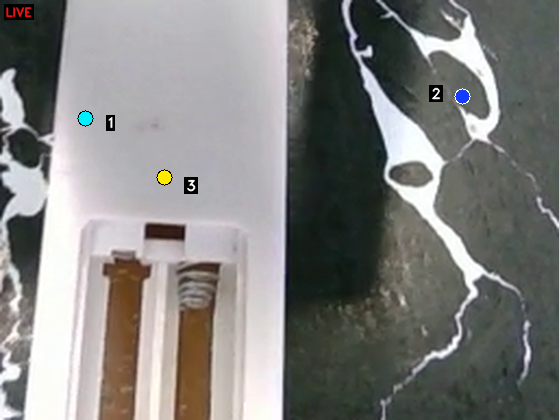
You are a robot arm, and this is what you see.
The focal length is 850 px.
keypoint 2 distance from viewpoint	6.1 in.
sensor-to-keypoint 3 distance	4.9 in.
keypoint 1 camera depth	4.9 in.
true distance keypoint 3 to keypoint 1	0.6 in.
